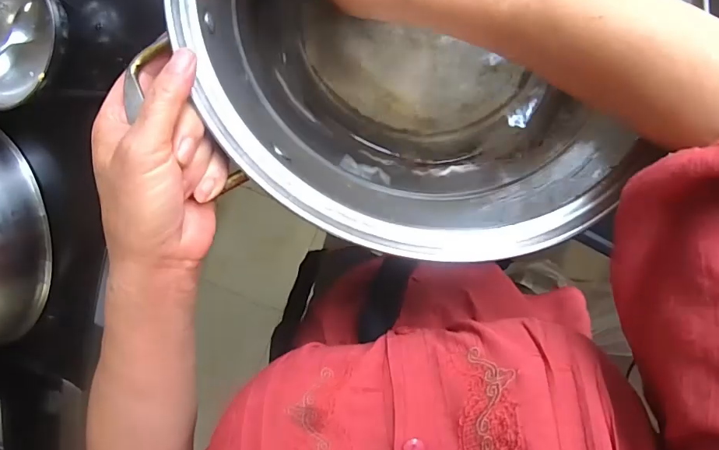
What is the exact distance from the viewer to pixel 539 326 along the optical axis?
0.260 meters

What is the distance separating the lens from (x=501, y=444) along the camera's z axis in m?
0.202

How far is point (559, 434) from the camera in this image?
0.625 ft

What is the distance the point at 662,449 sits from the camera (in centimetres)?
16.6

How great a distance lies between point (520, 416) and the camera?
8.11 inches

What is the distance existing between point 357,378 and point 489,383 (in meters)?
0.082

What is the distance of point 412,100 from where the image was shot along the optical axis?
39.5 cm

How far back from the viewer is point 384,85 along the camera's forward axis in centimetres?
39.1

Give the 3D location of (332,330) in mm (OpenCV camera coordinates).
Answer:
(-24, 92, 415)

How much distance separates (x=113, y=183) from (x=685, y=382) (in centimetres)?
26.9

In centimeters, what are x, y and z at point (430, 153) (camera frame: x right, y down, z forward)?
(5.9, -6.0, 39.5)

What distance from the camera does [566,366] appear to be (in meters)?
0.225

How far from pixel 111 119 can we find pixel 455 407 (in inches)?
9.45

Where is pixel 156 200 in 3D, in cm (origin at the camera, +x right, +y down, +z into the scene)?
(-9.7, -1.2, 21.6)

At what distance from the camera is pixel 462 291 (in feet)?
1.313
